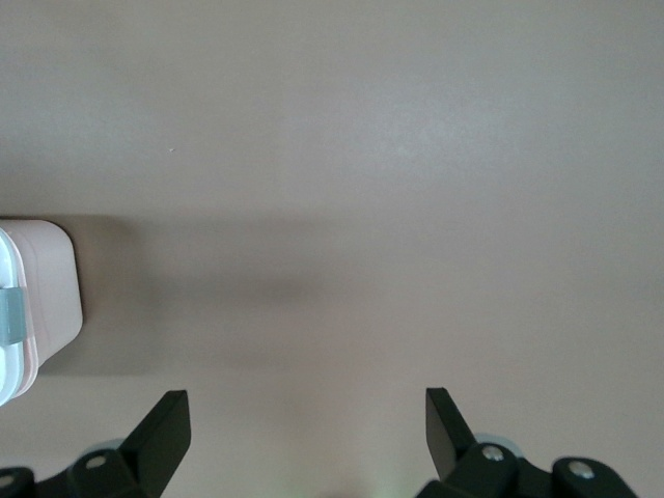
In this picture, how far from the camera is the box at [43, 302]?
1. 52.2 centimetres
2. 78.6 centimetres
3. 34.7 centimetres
1. 52.2 centimetres
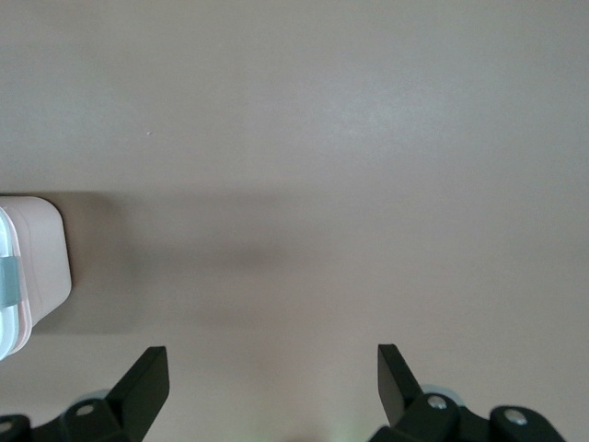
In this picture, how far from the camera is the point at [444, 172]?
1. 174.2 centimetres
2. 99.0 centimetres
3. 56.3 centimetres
3. 56.3 centimetres
